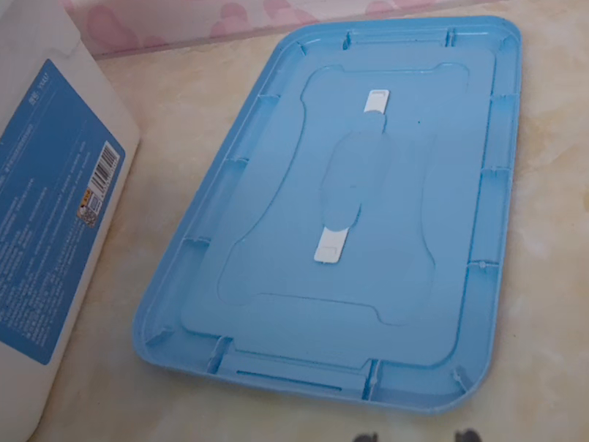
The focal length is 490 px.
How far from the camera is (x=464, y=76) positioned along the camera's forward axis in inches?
15.81

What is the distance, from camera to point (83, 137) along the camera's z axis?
434mm

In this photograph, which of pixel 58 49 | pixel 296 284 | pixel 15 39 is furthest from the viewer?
pixel 58 49

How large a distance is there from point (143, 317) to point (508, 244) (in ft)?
0.84

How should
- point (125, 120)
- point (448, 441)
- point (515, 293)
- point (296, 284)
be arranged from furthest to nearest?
point (125, 120)
point (296, 284)
point (515, 293)
point (448, 441)

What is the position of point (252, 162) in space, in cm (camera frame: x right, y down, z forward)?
(-3.1, -4.8, 43.5)

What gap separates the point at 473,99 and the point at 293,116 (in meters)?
0.16

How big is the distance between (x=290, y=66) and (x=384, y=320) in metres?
0.28

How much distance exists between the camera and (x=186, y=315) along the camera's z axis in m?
0.37

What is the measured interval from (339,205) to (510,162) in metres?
0.13

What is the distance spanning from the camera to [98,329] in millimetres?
405

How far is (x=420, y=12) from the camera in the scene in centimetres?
51.2

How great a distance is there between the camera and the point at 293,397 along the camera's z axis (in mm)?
315

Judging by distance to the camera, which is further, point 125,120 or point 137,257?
point 125,120

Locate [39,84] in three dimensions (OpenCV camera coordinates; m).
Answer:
(-0.174, -0.093, 0.398)

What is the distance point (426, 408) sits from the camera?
0.26 metres

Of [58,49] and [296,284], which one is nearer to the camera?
[296,284]

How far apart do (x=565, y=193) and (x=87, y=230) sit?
0.36 metres

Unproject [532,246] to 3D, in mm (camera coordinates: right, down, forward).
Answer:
(157, 17, 301)

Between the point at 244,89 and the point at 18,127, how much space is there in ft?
0.64

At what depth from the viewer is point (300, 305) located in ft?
1.12

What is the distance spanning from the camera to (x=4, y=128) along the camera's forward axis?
1.200ft
